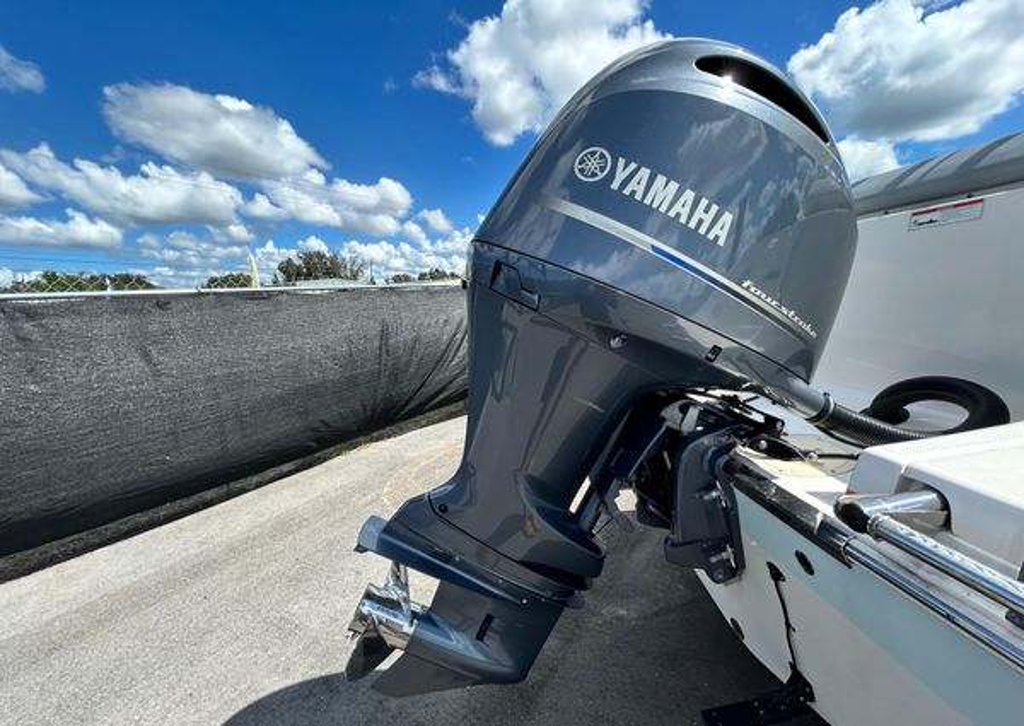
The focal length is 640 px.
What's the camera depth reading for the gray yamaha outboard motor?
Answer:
1.26 metres.
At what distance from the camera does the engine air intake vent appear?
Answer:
1.41 metres.
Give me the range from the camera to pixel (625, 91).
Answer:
1.36 metres.
